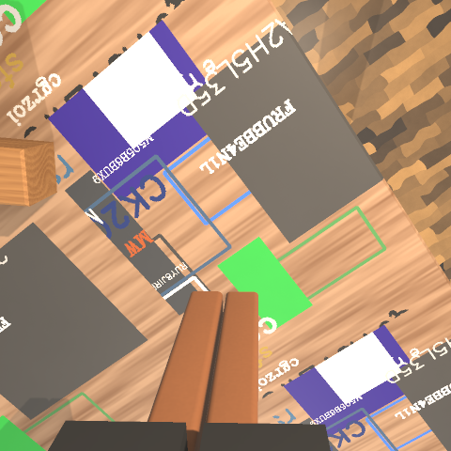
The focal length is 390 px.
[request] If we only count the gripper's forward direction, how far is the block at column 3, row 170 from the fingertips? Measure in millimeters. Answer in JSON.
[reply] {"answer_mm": 96}
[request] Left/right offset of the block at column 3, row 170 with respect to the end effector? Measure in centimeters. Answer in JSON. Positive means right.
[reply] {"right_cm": -12.4}
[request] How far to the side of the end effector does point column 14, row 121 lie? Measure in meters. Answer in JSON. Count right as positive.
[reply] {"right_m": -0.135}
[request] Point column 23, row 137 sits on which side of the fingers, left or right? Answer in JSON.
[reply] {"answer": "left"}
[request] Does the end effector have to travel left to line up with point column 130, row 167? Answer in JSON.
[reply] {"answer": true}
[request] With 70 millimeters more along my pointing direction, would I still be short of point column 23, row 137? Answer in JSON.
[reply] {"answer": true}
